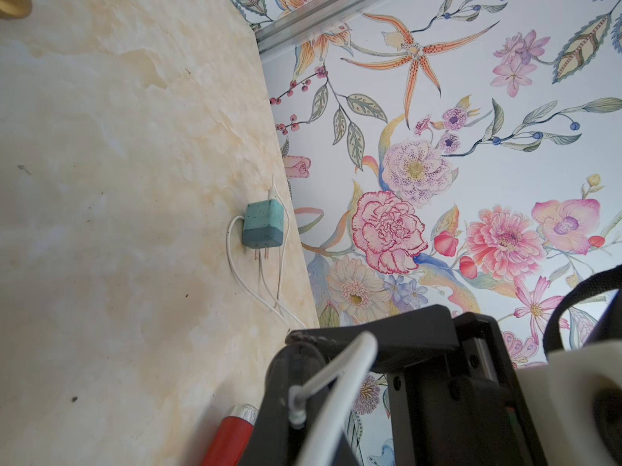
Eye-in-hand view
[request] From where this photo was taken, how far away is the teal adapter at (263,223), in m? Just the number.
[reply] 0.282
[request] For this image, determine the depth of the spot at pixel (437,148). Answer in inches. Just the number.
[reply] 19.1
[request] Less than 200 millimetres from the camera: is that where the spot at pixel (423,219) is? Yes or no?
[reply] No
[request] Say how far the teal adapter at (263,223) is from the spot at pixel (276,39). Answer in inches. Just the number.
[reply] 17.0
